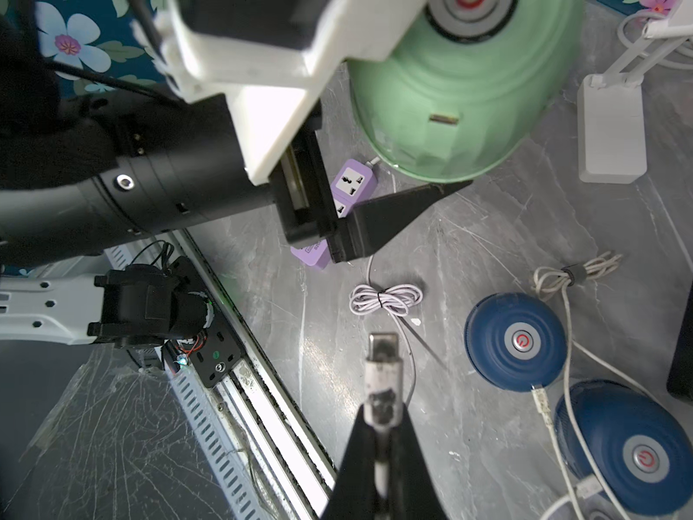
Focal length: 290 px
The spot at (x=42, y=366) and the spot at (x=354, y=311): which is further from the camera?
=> the spot at (x=42, y=366)
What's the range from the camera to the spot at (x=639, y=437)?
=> about 20.4 cm
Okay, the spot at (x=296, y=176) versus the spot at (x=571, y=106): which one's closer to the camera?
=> the spot at (x=296, y=176)
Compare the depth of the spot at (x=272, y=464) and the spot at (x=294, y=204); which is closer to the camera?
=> the spot at (x=294, y=204)
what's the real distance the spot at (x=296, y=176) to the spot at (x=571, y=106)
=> about 46.3 cm
